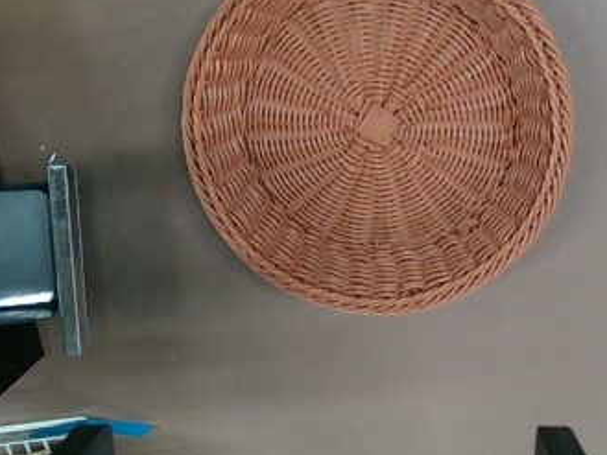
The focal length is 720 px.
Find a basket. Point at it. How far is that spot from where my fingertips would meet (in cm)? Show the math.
Where the fingertips would meet: at (330, 437), depth: about 16.3 cm
Basket: at (380, 111), depth: about 56.7 cm
Ahead = object depth - fingertip depth = 56.7 - 16.3 = 40.4 cm
Right of the fingertips: about 1.0 cm
Down from the fingertips: about -12.9 cm
Total distance = sqrt(ahead^2 + right^2 + down^2) = sqrt(40.4^2 + 1.0^2 + (-12.9)^2) = 42.4 cm
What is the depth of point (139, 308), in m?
0.65
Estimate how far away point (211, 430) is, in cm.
69.2
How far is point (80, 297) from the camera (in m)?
0.56
